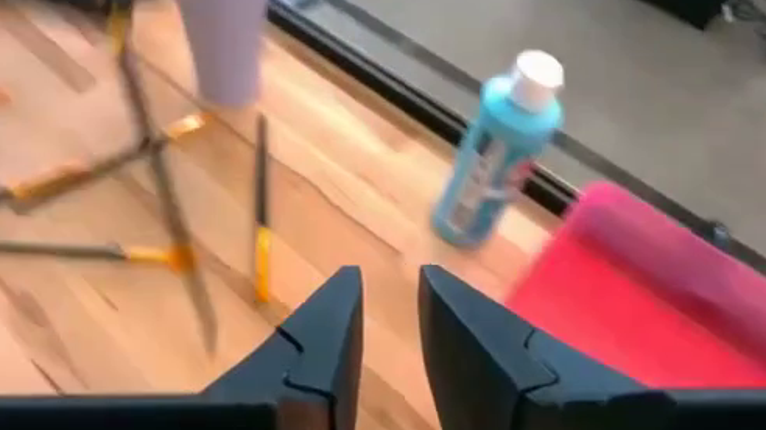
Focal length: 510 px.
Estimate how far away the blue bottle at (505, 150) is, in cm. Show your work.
Real size ≈ 4.5 cm
Edge pixels: (466, 134), (531, 161)
Size in the image = √((531 − 466)² + (161 − 134)²) = 70 px
Distance = focal length × real size ÷ size in the image = 510 × 4.5 ÷ 70 = 32.8 cm
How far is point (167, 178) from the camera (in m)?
0.414
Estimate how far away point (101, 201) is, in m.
0.393
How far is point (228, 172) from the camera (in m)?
0.426
